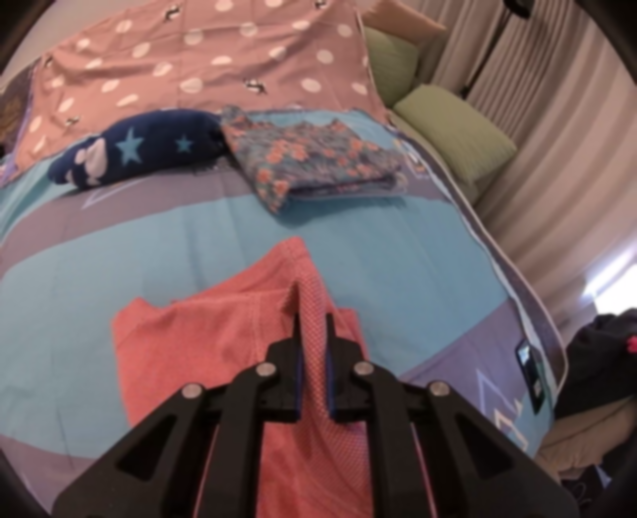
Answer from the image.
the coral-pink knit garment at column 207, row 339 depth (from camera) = 150 mm
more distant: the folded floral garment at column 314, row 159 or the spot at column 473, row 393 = the folded floral garment at column 314, row 159
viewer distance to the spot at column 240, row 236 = 244 mm
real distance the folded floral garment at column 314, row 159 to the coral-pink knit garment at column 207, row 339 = 236 mm
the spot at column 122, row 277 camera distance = 186 mm
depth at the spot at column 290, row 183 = 248 mm
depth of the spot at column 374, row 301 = 239 mm
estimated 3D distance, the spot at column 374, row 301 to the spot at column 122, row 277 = 257 mm
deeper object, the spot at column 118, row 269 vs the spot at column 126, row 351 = the spot at column 118, row 269
